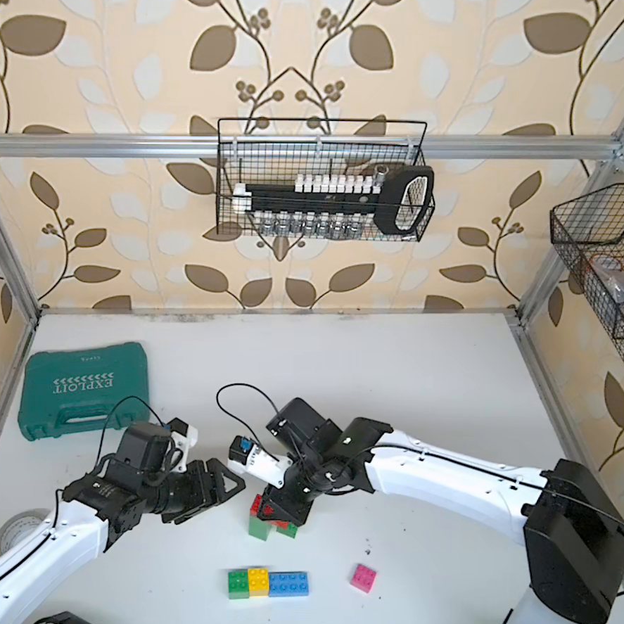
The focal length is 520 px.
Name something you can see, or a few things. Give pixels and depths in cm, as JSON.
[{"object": "green lego brick front row", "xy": [237, 580], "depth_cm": 81.6}, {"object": "yellow lego brick", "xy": [259, 577], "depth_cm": 81.6}, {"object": "green plastic tool case", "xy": [75, 391], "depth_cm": 102.8}, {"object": "blue lego brick", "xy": [281, 584], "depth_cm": 82.7}, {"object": "pink lego brick", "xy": [363, 577], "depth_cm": 83.0}]
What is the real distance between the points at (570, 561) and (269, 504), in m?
0.38
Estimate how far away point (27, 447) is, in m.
1.00
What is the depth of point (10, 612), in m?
0.46
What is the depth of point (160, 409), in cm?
106.2
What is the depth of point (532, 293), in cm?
119.6
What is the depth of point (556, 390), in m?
1.15
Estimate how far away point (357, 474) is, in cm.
61.6
